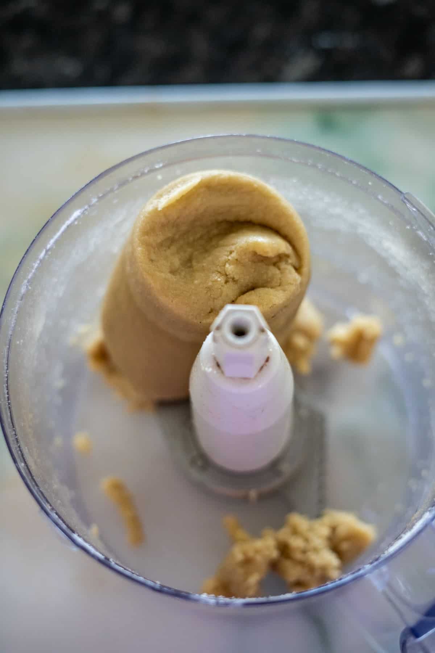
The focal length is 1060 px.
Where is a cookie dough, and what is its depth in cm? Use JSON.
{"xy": [198, 276], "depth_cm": 39.2}
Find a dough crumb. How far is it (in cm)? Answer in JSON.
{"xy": [289, 553], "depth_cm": 43.0}
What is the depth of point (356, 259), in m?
0.482
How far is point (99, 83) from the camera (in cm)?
55.7
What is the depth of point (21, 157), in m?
0.521
